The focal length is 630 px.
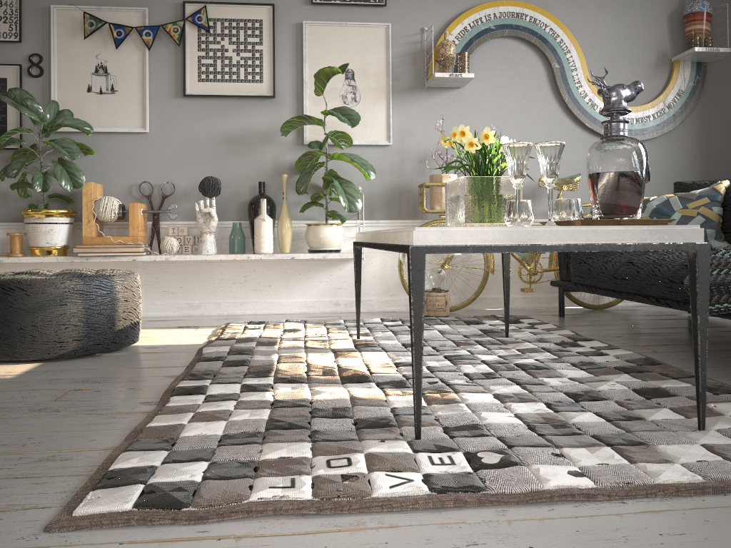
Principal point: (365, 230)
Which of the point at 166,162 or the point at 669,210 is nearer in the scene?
the point at 669,210

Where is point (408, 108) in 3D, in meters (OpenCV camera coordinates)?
(0.29, -0.81, 4.20)

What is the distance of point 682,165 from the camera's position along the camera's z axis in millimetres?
4402

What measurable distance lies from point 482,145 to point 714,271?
3.18 feet

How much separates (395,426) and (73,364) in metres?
1.50

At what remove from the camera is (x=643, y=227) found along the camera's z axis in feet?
4.96

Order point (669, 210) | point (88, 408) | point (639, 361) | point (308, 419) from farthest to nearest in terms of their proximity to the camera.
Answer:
point (669, 210), point (639, 361), point (88, 408), point (308, 419)

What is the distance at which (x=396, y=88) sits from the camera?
419cm

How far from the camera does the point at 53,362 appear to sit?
2498 millimetres

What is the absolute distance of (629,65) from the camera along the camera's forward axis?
172 inches

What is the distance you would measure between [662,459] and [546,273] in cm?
304

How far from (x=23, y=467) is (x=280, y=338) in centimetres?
164

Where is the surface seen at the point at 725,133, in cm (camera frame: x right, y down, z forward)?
(253, -69, 444)

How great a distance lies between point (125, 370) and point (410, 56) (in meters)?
2.77

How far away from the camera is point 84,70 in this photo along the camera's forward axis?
13.0ft

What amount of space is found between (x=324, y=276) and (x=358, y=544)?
314 centimetres

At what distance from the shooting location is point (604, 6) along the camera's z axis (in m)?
4.35

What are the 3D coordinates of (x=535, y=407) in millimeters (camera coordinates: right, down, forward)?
(466, 485, 1730)

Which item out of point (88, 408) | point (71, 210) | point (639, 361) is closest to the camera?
point (88, 408)

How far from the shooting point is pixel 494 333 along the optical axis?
9.90ft

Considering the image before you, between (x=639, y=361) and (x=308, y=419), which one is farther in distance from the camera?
(x=639, y=361)

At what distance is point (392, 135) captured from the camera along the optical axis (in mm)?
4183
